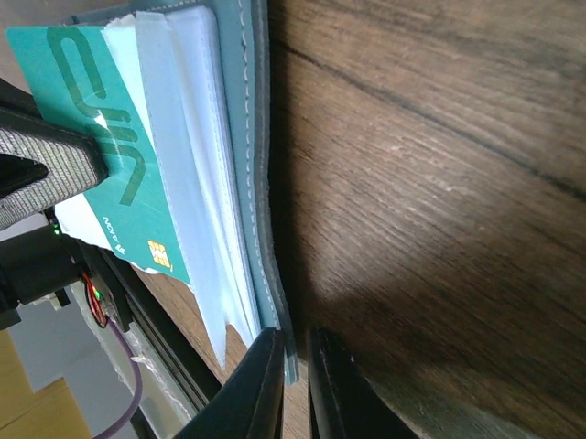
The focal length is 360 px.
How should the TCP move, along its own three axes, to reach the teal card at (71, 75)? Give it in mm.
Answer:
62 millimetres to the left, then 66 millimetres up, then 32 millimetres forward
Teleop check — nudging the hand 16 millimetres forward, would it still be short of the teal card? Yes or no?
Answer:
yes
